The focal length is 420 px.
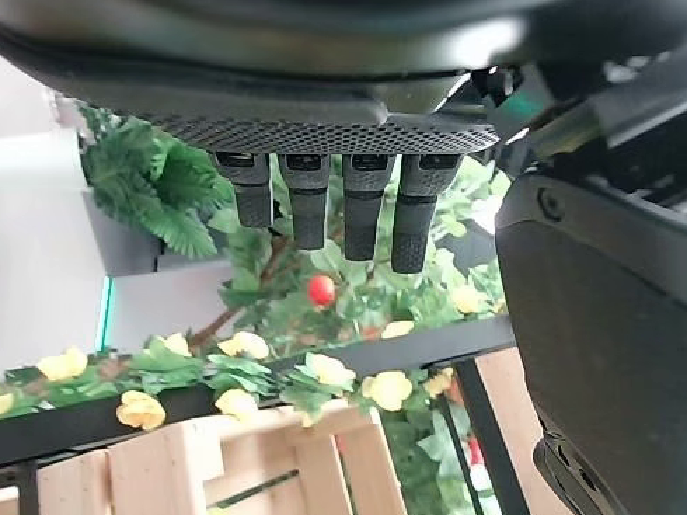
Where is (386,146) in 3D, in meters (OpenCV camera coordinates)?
(0.009, -0.023, 0.090)

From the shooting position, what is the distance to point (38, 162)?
4.581 feet

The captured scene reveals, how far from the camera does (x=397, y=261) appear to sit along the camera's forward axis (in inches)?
7.16

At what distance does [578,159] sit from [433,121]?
0.025 meters

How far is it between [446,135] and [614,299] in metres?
0.040

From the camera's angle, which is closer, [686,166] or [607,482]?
[686,166]

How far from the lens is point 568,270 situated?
7.4 centimetres

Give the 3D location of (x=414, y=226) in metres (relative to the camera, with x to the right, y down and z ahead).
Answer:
(0.027, -0.012, 0.165)

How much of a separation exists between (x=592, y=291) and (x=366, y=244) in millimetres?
116

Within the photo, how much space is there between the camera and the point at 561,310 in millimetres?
80

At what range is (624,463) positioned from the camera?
8.1 cm

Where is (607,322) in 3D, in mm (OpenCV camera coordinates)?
(42, 10, 70)

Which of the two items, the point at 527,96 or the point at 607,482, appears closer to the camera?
the point at 527,96

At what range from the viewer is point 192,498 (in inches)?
9.07

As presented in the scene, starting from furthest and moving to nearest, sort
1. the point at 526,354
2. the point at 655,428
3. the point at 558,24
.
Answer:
the point at 526,354
the point at 655,428
the point at 558,24

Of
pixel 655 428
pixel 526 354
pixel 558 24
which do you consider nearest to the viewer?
pixel 558 24

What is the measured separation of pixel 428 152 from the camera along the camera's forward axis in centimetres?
9.5

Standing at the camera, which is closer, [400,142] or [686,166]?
[686,166]

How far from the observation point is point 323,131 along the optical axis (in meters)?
0.082

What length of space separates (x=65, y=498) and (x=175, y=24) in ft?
1.039

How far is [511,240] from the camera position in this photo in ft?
0.284

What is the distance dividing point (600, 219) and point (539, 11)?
0.100 ft

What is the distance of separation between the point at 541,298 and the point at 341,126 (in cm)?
5.0
